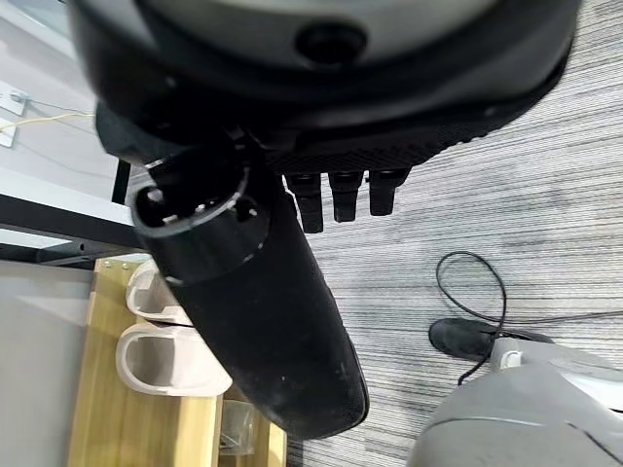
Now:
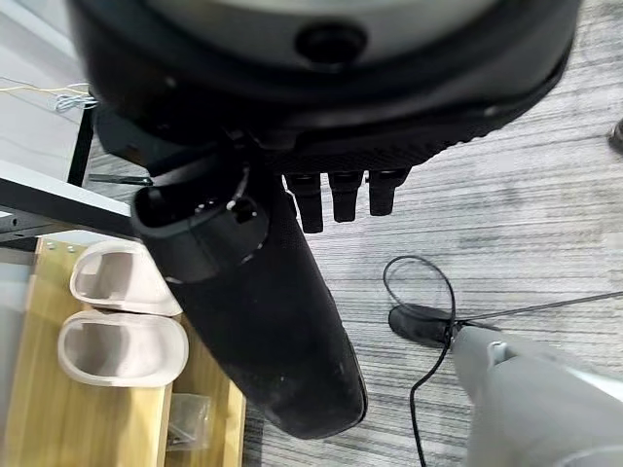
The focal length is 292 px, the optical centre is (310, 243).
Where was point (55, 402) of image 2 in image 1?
[115, 409]
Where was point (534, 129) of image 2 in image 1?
[579, 126]
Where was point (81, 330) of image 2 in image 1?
[137, 342]
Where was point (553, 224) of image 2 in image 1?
[603, 226]
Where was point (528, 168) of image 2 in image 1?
[573, 168]
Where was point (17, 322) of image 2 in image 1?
[79, 335]
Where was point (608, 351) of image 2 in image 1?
out of view
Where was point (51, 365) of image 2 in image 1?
[110, 374]
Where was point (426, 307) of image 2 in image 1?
[469, 320]
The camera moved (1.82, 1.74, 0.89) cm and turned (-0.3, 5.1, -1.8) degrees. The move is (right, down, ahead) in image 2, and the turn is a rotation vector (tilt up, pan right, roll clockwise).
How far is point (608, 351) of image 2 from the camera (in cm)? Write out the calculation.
In image 1: out of view, so can't triangulate
Depth by eye ~ 47.1 cm
